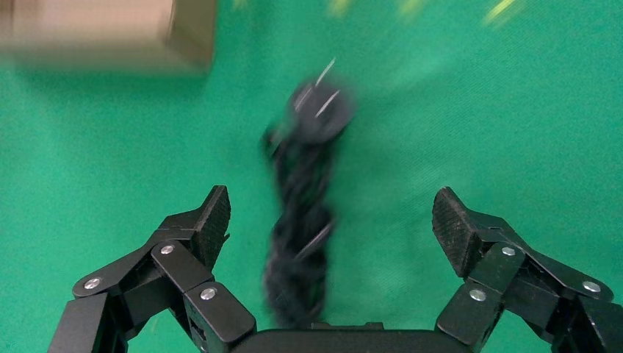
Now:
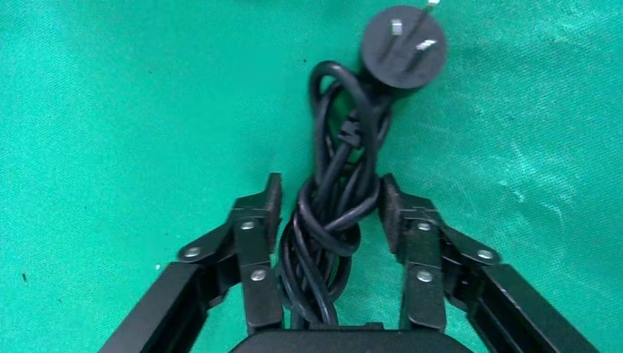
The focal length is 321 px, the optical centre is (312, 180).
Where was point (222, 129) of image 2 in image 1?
[197, 161]
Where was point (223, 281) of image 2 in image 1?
on the gripper
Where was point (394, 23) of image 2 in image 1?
moved
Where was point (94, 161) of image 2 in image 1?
[104, 211]
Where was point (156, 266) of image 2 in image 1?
hidden
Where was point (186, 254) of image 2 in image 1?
on the gripper
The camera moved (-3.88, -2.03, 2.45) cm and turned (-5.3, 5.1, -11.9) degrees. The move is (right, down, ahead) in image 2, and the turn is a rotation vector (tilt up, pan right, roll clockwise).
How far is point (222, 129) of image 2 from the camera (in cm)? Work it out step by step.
Same point in image 1: (197, 161)
Lens distortion: small
Without the rotation = (197, 161) rotated by (5.3, -5.1, 11.9) degrees = (172, 102)
Parallax in x = 172 − 222 = -50 px
Pixels from centre = 172 − 312 = -140 px
Depth = (focal length × move right − pixels from centre × move ahead) ÷ parallax = (321 × (-3.88) − (-140) × 2.45) ÷ (-50) = (-1245.48 − (-343)) ÷ (-50) = -902.48 ÷ (-50) = 18.0 cm
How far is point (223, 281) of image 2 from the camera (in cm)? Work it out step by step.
Same point in image 1: it moves with the camera, so can't triangulate
Estimated depth ≈ 11.7 cm
